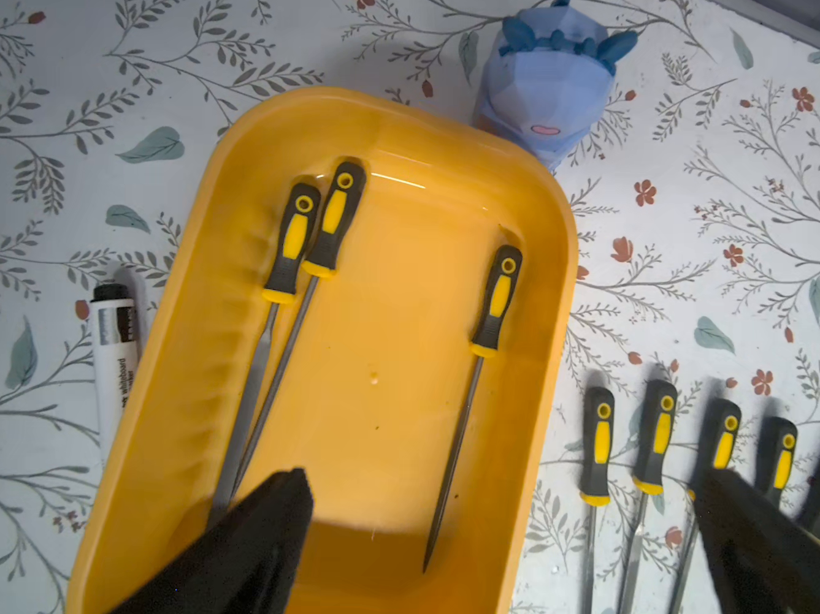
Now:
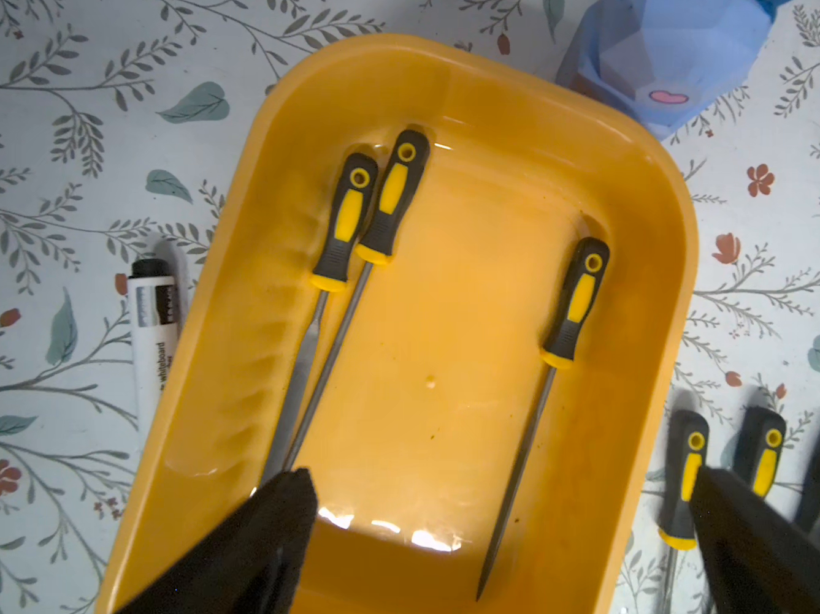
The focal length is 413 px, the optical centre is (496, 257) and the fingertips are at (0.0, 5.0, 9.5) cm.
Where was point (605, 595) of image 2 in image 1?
[513, 559]
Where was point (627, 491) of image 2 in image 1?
[529, 458]
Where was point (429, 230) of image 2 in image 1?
[368, 246]
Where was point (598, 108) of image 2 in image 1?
[496, 141]
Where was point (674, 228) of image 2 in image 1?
[561, 234]
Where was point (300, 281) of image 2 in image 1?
[252, 296]
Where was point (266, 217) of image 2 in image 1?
[220, 241]
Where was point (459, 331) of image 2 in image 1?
[398, 331]
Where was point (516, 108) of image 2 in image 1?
[435, 142]
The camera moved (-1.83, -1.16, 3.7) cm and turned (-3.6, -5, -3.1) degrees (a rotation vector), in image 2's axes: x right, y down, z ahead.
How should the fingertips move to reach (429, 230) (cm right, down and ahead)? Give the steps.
In image 1: (368, 246)
Lens distortion: small
Corrected for the turn = (368, 246) rotated by (3.6, 5, 3.1) degrees = (408, 215)
Disparity in x = 408 - 429 = -21 px
Pixels from centre = 408 - 496 = -88 px
Depth = (focal length × move right - pixels from centre × move ahead) / disparity = (413 × (-1.83) - (-88) × 3.7) / (-21) = (-755.79 - (-325.6)) / (-21) = -430.19 / (-21) = 20.5 cm
Right of the camera = (x - centre x) × depth / focal length = (429 - 496) × 20.5 / 413 = -3.3 cm
Down from the camera = (y - centre y) × depth / focal length = (230 - 257) × 20.5 / 413 = -1.3 cm
From the fingertips = (right, down, depth) - fingertips = (-3.3, -1.3, 20.5) - (0.0, 5.0, 9.5) = (-3.3, -6.3, 11.0) cm
Between the fingers? no
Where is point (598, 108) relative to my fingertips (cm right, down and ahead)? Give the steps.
In image 1: (496, 141)
Lens distortion: small
Corrected for the turn = (496, 141) rotated by (3.6, 5, 3.1) degrees = (540, 113)
Disparity in x = 540 - 598 = -58 px
Pixels from centre = 540 - 496 = 44 px
Depth = (focal length × move right - pixels from centre × move ahead) / disparity = (413 × (-1.83) - 44 × 3.7) / (-58) = (-755.79 - 162.8) / (-58) = -918.59 / (-58) = 15.8 cm
Right of the camera ≈ 3.9 cm
Down from the camera ≈ -5.3 cm
From the fingertips = (right, down, depth) - fingertips = (3.9, -5.3, 15.8) - (0.0, 5.0, 9.5) = (3.9, -10.3, 6.3) cm
Between the fingers? no
